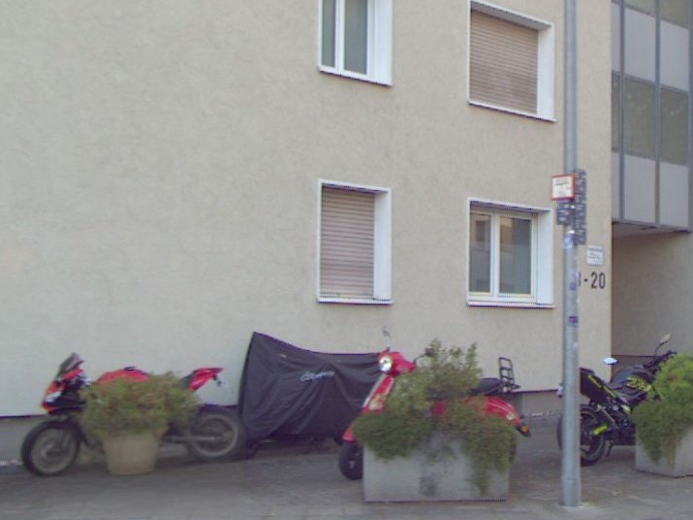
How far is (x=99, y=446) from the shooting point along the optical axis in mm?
7966

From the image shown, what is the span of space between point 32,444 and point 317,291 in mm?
3960

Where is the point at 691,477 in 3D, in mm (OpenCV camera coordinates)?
(3228, 1954, 8609)

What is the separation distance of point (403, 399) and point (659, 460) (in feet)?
9.79

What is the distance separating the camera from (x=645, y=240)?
66.0 ft

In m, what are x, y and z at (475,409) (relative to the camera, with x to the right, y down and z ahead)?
(1.14, 1.27, 8.30)

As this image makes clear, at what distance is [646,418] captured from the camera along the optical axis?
9.15m

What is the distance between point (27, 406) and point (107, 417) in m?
2.07

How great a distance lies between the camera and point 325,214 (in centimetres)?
1236

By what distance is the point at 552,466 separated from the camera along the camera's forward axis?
30.6 ft

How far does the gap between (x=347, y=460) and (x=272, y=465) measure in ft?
2.57

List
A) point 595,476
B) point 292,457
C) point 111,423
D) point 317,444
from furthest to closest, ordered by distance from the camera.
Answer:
point 317,444 > point 292,457 > point 595,476 > point 111,423

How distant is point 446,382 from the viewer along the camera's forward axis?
8.13m

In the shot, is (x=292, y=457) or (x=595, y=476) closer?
(x=595, y=476)

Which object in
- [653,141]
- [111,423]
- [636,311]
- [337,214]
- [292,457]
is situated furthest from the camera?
[636,311]

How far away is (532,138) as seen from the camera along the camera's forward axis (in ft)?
46.8

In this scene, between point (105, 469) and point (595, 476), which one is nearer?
point (105, 469)

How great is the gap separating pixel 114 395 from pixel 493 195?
283 inches

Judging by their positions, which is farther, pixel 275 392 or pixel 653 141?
pixel 653 141

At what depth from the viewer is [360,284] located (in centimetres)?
1263

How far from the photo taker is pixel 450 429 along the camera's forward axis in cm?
791

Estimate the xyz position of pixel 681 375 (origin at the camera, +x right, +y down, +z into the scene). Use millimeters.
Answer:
(3338, 1107, 9220)

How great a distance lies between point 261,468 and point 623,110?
39.2ft
